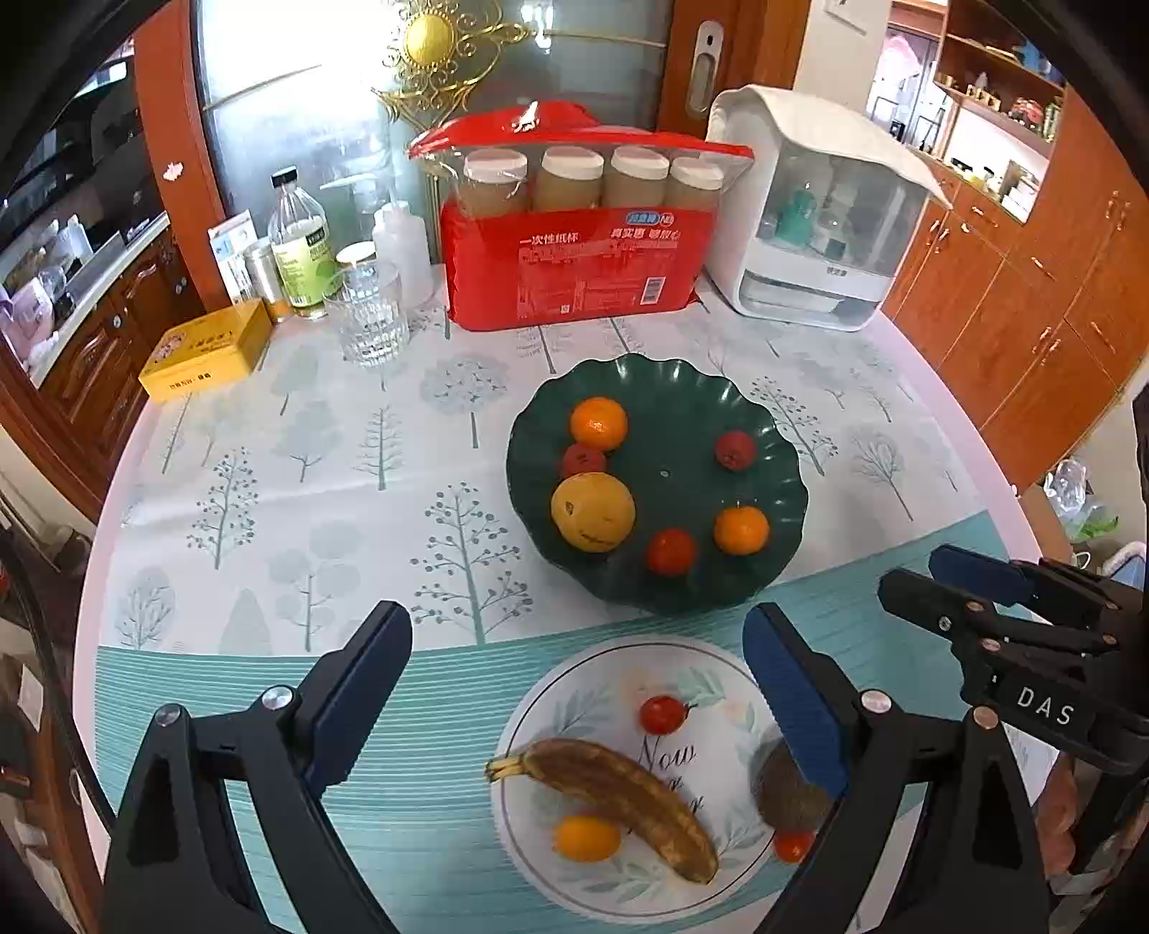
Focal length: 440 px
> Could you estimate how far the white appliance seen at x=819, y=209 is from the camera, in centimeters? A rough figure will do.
38 cm
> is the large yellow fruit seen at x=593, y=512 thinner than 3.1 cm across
No
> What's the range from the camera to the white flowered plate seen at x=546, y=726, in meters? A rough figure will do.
0.25 m
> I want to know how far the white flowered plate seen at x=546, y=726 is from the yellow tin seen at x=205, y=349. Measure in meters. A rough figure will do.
0.52 m
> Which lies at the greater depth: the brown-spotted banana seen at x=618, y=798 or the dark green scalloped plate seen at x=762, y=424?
The dark green scalloped plate
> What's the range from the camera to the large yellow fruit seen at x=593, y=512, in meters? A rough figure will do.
0.28 m
